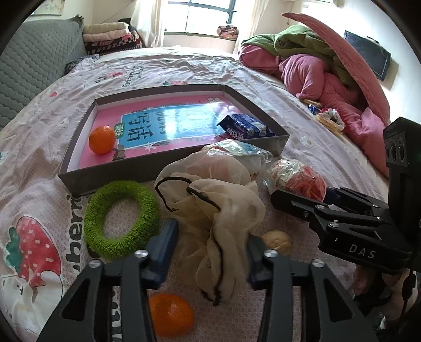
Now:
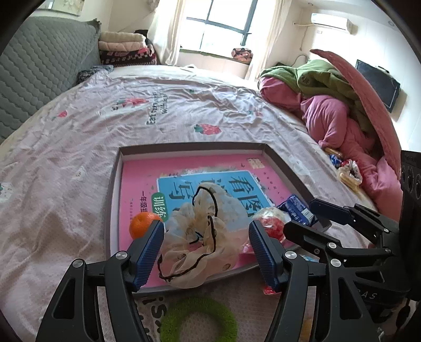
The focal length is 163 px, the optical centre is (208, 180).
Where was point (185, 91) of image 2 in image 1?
[161, 62]
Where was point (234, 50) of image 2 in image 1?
[219, 28]
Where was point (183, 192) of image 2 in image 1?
[140, 119]
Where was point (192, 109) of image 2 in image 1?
[164, 72]
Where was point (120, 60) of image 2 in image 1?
[105, 48]
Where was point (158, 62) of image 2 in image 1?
[143, 46]
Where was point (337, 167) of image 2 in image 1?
[314, 113]
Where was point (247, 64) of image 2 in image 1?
[234, 40]
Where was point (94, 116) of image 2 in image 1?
[79, 88]
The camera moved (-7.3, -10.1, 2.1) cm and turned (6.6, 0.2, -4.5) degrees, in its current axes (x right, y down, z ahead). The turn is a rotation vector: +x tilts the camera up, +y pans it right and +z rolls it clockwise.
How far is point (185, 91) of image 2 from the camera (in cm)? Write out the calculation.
Match in image 1: (161, 62)
Lens distortion: too large to triangulate
Depth ≈ 57.5 cm
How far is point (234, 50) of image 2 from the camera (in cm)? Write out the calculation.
Match in image 1: (219, 28)
Lens distortion: too large to triangulate
Depth ≈ 207.2 cm
